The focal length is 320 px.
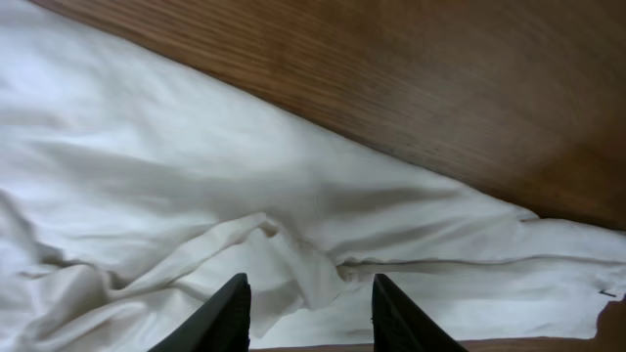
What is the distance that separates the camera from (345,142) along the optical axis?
0.199 meters

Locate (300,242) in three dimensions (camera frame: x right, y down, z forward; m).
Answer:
(-0.008, 0.045, 0.215)

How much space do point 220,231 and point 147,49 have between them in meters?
0.105

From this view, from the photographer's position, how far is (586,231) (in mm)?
339

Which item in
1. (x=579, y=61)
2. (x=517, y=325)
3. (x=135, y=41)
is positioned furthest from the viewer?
(x=517, y=325)

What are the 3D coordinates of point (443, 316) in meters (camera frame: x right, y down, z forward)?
(0.131, 0.139, 0.315)

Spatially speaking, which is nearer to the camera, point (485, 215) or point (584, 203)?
point (485, 215)

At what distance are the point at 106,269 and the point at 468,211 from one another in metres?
0.262

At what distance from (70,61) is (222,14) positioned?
0.227 feet

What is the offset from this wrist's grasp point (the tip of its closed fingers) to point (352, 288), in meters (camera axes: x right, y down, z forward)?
(0.032, 0.055, 0.156)

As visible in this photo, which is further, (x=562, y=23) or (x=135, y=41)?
(x=562, y=23)

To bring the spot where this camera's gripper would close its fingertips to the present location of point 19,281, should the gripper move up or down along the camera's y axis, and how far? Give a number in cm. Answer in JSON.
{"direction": "down", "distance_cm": 2.1}

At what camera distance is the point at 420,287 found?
0.282 metres

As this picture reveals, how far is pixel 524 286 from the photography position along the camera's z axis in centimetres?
34.3

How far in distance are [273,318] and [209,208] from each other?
87mm

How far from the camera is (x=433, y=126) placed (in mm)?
217

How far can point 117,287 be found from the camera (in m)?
0.186

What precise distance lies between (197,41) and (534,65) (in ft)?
0.745

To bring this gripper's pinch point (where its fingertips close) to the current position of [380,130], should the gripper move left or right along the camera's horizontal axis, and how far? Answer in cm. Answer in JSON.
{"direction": "right", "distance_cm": 4.5}

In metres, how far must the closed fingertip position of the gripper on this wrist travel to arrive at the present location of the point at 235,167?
0.104

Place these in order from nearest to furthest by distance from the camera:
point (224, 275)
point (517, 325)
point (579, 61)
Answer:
point (224, 275), point (579, 61), point (517, 325)

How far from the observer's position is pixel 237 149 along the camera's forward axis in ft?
0.582

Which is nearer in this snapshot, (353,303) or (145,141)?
(145,141)

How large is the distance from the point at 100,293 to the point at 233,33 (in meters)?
0.164

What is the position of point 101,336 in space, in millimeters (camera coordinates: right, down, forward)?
(-124, 93, 183)

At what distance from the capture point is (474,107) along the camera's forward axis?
22.2 centimetres

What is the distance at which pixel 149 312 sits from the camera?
187mm
